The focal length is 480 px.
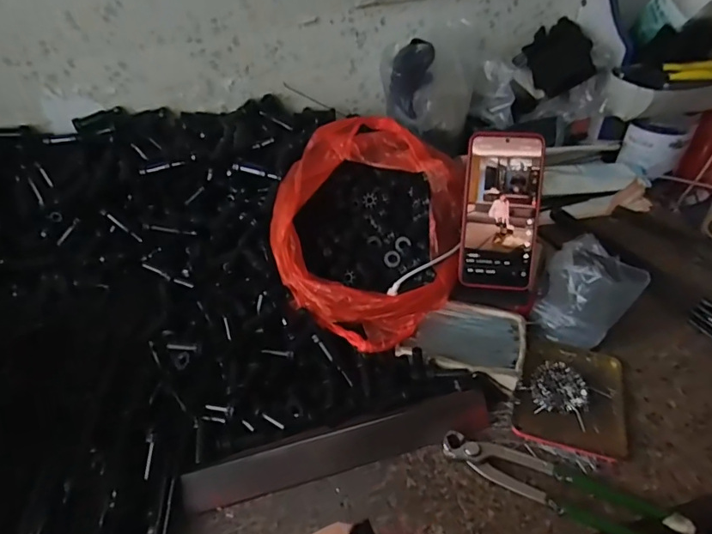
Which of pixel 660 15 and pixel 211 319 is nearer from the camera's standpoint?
pixel 211 319

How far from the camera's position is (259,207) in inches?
23.61

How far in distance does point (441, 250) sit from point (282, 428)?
0.828ft

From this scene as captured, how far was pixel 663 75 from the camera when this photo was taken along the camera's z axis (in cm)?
69.5

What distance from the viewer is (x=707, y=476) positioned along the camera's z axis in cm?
42.0

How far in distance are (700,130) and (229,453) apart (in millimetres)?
830

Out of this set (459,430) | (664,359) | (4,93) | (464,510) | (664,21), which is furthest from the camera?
(664,21)

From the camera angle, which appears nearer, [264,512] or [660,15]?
[264,512]

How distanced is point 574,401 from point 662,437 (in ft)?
0.27

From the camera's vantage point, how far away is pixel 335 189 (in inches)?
24.18

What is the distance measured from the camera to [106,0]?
2.035 feet

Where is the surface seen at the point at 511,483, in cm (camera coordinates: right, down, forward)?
(13.5, 18.9, 41.9)

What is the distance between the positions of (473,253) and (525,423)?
7.05 inches

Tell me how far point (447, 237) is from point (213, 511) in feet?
1.18

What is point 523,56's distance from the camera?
78.6cm

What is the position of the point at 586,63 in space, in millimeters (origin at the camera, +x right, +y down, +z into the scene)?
(339, -299, 707)

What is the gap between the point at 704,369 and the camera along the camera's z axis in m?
0.50

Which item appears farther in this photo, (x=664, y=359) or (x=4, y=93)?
(x=4, y=93)

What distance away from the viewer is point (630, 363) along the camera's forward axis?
0.51m

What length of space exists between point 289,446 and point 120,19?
0.59 meters

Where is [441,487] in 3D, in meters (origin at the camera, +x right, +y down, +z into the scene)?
(0.075, 0.194, 0.424)

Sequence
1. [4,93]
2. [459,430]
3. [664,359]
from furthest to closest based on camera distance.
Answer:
[4,93] > [664,359] > [459,430]

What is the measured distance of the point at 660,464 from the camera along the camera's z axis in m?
0.43
